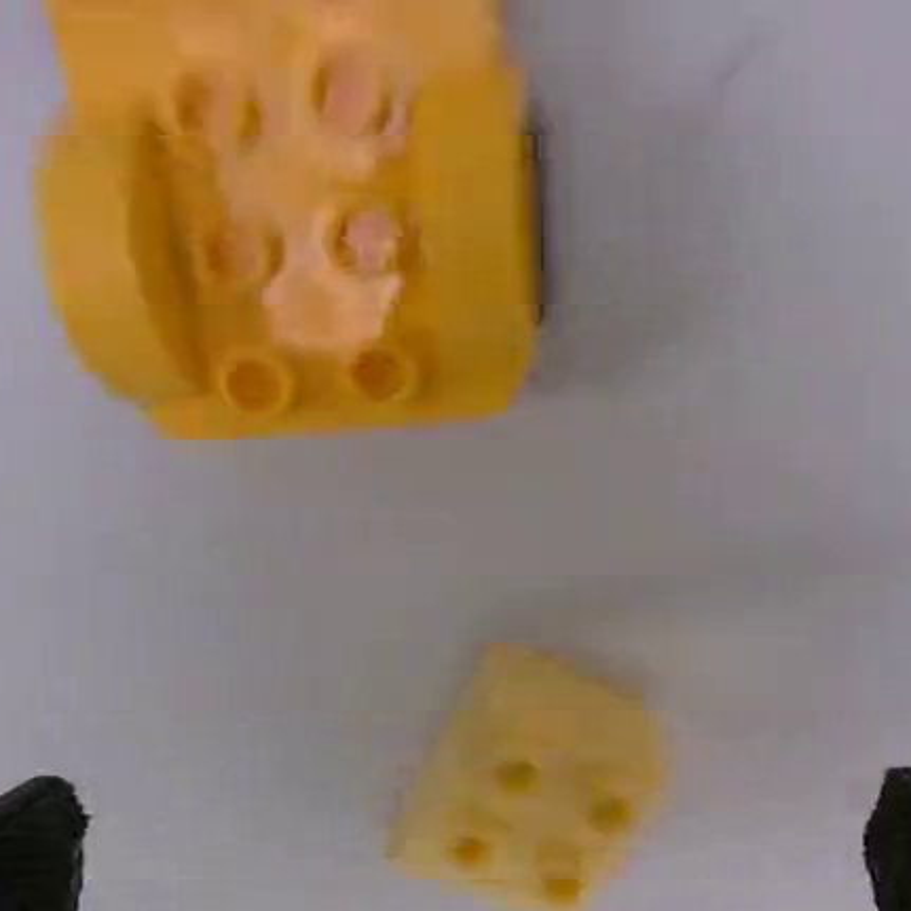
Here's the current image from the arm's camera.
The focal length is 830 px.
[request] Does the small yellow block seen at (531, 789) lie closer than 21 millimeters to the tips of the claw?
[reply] Nope
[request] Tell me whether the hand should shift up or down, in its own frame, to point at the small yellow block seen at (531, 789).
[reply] Down
